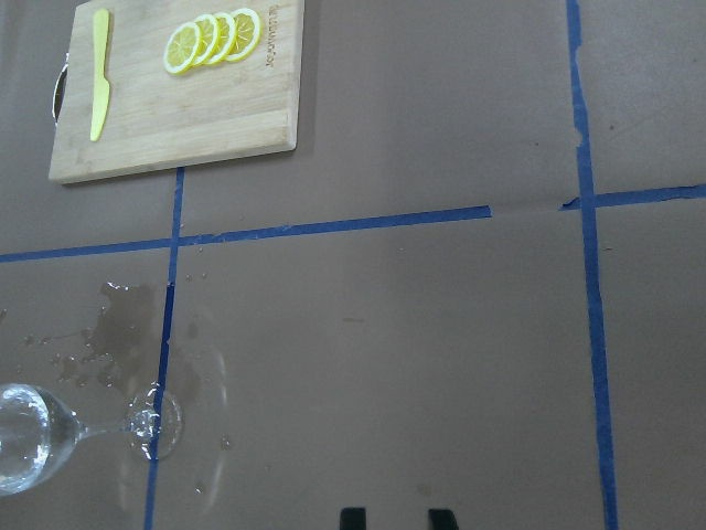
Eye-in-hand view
point-to-point distance the surface at (421, 271)–the surface at (477, 441) (centimeters) ... 13.9
deeper object, the surface at (671, 184) vs the surface at (24, 104) ... surface at (24, 104)
distance camera to the surface at (106, 511) (centimeters) ... 50.0
range to the surface at (590, 445) (centimeters) ... 35.6
